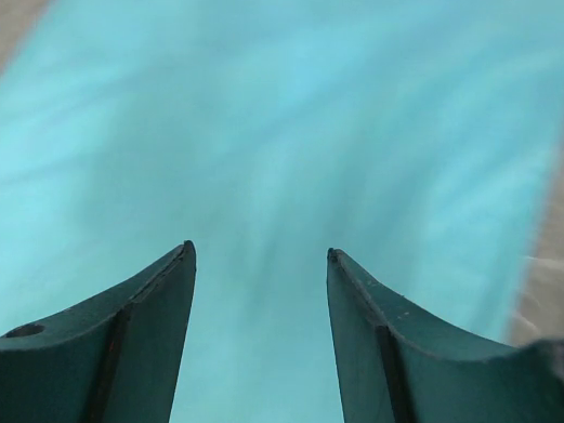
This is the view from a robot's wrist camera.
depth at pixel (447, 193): 33 cm
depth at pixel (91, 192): 32 cm
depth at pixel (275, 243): 32 cm
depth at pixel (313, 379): 30 cm
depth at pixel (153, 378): 10 cm
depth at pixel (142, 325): 9 cm
